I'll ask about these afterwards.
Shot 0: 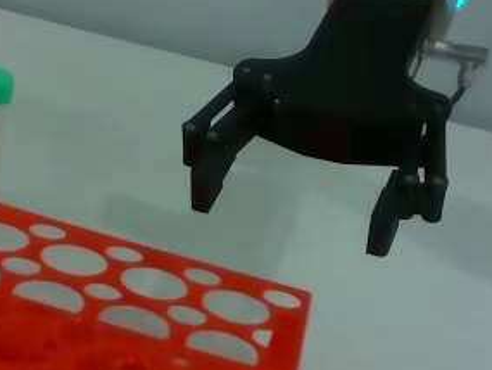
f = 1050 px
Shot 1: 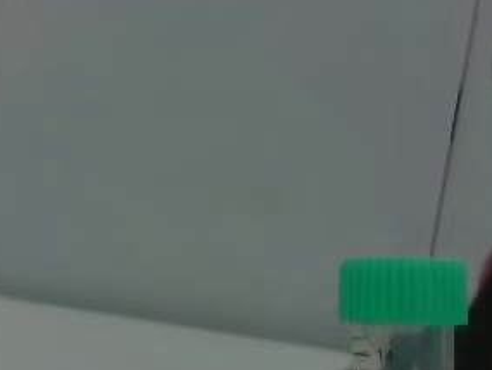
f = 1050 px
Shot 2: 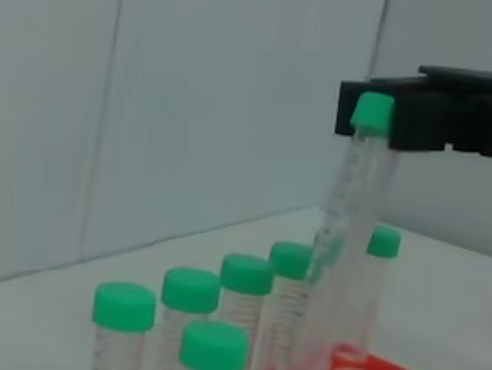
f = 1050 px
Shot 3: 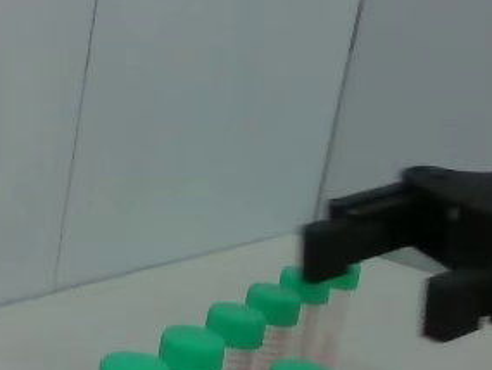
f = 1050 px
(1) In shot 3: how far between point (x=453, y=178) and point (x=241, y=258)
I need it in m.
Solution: 0.465
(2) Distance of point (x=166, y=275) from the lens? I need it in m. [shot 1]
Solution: 0.885
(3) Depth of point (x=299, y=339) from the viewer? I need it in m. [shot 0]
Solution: 0.434
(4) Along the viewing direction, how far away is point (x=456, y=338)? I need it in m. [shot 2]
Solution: 0.733
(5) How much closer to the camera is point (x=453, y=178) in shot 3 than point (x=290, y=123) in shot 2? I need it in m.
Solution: 0.482
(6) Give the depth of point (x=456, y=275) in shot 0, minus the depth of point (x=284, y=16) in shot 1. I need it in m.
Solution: -0.189
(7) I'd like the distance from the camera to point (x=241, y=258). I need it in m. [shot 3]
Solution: 0.892
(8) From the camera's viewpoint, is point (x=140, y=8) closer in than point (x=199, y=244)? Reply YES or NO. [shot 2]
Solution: YES.
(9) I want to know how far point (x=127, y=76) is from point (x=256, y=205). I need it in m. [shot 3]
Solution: 0.248
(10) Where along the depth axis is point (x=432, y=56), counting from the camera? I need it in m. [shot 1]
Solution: 0.844
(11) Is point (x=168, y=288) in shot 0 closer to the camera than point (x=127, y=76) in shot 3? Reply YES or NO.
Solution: YES.
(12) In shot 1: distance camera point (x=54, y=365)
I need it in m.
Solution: 0.745
